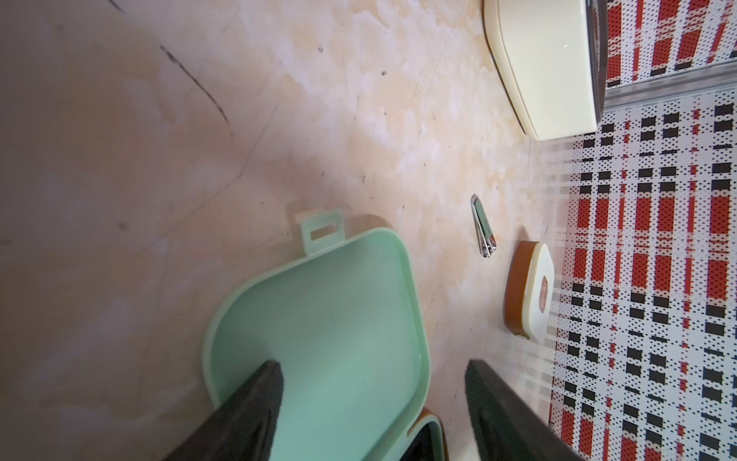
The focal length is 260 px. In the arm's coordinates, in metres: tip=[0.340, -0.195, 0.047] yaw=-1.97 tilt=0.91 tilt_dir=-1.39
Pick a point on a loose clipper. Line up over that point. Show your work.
Loose clipper: at (483, 227)
Where the gripper would land: (322, 347)
Offset right in the image ≈ 0.180 m
Offset up in the image ≈ 0.048 m
Image right, in the arm's axes = (cos(yaw), sin(yaw)) = (cos(-1.97), sin(-1.97)) = (-0.389, -0.921)
Image up, in the arm's axes = (-sin(yaw), cos(yaw)) = (0.921, -0.389)
Move = offset right × image right + offset up × image up = 0.180 × (-0.389, -0.921) + 0.048 × (0.921, -0.389) = (-0.026, -0.184) m
Target = tip + move = (0.340, -0.195) + (-0.026, -0.184) = (0.314, -0.379) m
Length of the move = √((-0.026)² + (-0.184)²) = 0.186 m
Already lined up (within 0.02 m)? 0.186 ≥ 0.02, so no
